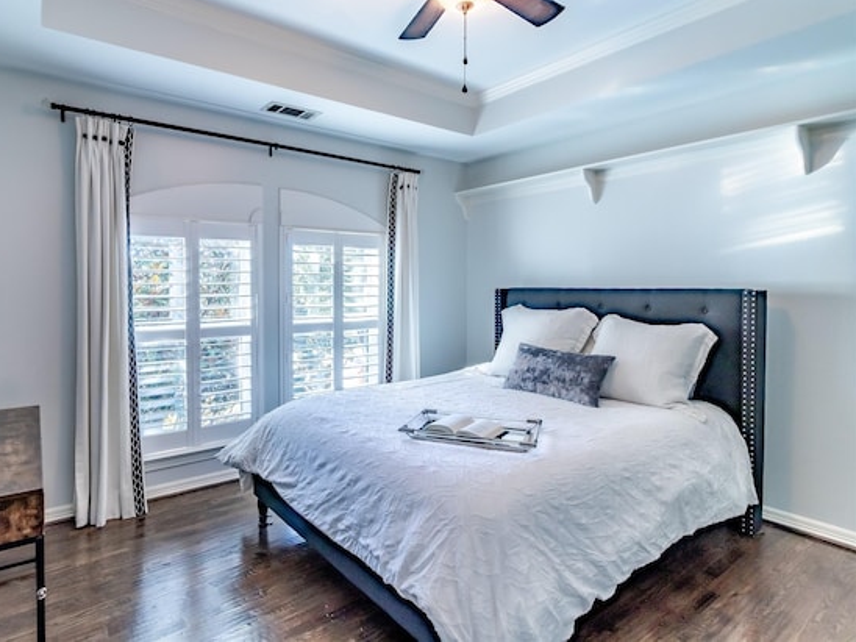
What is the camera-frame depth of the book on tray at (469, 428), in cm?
211.7
